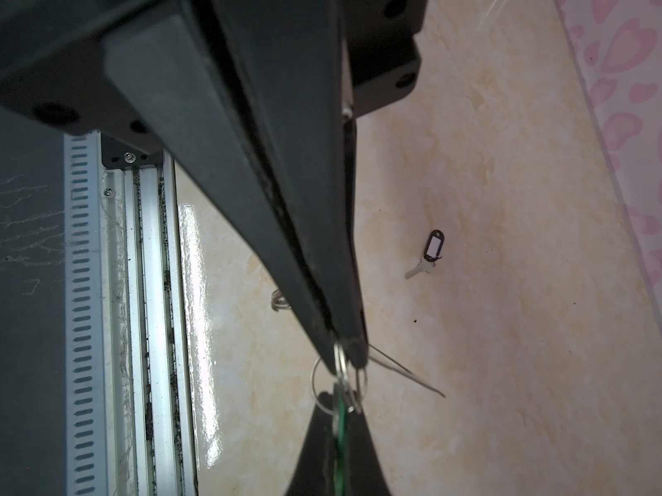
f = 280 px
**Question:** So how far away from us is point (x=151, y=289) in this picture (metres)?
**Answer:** About 0.358 m from the camera.

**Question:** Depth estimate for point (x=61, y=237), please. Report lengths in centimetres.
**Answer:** It's about 35.3 cm away.

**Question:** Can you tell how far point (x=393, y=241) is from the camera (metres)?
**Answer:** Looks like 0.407 m.

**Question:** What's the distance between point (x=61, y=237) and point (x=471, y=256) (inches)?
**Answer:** Best guess: 21.8 in.

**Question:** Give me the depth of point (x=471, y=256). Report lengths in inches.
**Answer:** Roughly 16.4 in.

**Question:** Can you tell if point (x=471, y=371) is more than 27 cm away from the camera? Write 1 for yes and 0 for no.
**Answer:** 1

